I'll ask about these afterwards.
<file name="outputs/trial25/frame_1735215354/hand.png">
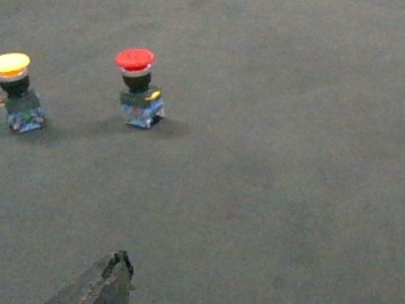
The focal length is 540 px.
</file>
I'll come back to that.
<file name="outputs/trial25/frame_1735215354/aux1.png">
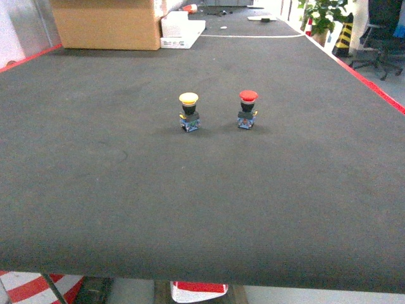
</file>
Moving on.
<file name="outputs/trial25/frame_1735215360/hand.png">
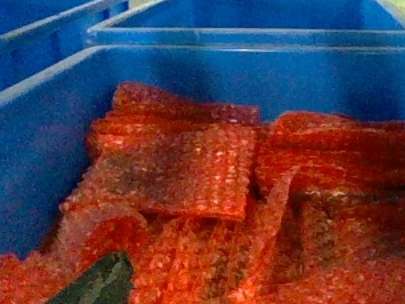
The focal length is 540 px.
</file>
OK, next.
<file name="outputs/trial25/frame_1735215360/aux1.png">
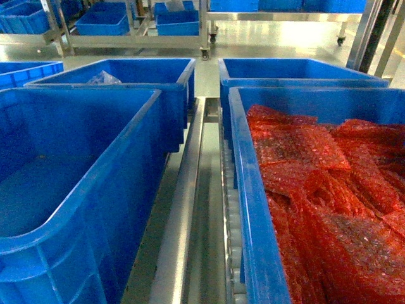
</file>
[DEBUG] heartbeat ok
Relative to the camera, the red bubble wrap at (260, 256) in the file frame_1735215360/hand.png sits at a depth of 12.4 inches.
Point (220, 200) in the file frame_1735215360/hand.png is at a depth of 15.0 inches.
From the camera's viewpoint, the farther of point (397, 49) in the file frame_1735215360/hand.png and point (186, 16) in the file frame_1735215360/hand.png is point (186, 16) in the file frame_1735215360/hand.png.
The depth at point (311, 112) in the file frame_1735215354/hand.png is 24.2 inches.
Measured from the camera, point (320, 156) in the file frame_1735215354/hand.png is 20.9 inches away.
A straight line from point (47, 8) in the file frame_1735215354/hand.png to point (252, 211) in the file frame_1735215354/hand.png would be 27.7 inches long.
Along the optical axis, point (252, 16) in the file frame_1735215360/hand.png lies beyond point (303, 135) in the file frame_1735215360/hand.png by 21.5 inches.
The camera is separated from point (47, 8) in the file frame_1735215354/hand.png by 39.8 inches.
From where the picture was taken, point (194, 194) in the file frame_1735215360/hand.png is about 15.4 inches away.
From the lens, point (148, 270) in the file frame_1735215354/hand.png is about 16.5 inches away.
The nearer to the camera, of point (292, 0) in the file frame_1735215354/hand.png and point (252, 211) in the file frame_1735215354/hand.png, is point (252, 211) in the file frame_1735215354/hand.png.
